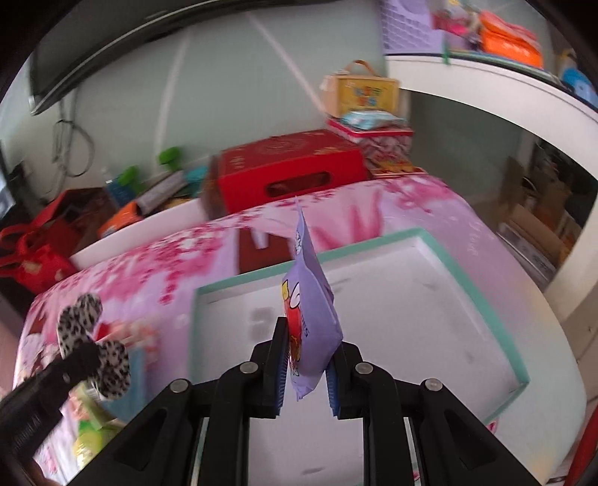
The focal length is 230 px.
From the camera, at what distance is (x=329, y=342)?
0.263ft

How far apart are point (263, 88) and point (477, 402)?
788 mm

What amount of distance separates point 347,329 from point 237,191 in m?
0.37

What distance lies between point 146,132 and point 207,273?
557mm

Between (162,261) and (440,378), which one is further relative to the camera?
(162,261)

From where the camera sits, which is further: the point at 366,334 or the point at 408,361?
the point at 366,334

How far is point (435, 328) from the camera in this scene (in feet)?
0.66

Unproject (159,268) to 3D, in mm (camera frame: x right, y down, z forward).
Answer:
(-235, 7, 323)

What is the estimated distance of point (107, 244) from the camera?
1.227ft

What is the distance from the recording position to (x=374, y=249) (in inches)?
10.60

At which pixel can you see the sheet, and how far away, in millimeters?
(150, 262), 339 millimeters

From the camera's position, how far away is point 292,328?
0.329 ft

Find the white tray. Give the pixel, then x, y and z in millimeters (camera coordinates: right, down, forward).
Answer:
[430,239], at (159, -30, 255)

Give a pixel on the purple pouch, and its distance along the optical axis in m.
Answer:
(310, 318), 0.084 m

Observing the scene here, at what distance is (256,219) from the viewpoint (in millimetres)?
374

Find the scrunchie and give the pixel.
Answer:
[113,369]

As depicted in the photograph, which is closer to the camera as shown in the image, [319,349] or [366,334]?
[319,349]

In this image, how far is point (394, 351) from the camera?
19.4 cm

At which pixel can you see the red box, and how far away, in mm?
(292, 168), 461 mm

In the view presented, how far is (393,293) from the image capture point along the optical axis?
23.9 cm

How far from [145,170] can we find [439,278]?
0.80 metres

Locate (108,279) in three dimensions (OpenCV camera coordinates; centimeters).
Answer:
(-36.9, 3.0, 32.1)
